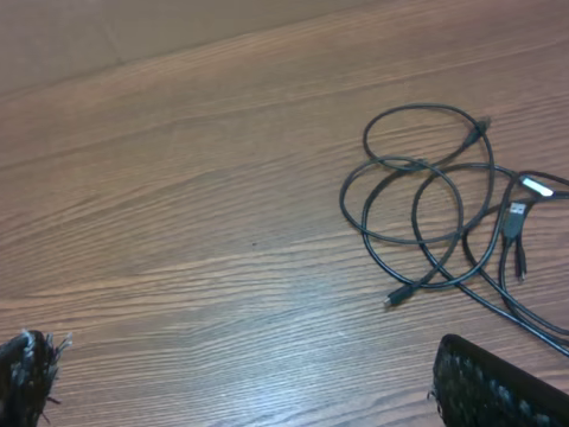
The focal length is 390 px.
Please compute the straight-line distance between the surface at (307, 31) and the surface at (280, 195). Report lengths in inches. 11.7
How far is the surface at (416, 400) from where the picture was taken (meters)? 0.346
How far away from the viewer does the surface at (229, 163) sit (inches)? 19.3
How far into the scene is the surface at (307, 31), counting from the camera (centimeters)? 59.7
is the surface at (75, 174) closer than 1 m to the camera yes
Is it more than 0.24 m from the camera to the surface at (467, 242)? yes
